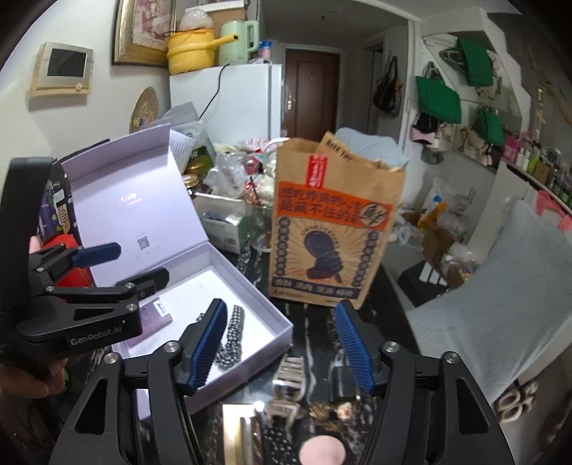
Estimate depth: the point at (153, 345). Measure in mm. Tell me briefly.
Somewhere near 264 mm.
Estimate depth: the point at (377, 356). Measure in mm. Tell me briefly.
Somewhere near 70 mm.
Estimate depth: the point at (451, 276). Measure in mm. Tell me briefly.
Somewhere near 1139 mm.
Estimate depth: the point at (127, 322). Measure in mm. Tell me briefly.
Somewhere near 97 mm.
Estimate depth: the point at (176, 111). Measure in mm. Tell me briefly.
Somewhere near 442 mm.
Estimate depth: the point at (126, 311). Measure in mm. Tell me briefly.
Somewhere near 96 mm.
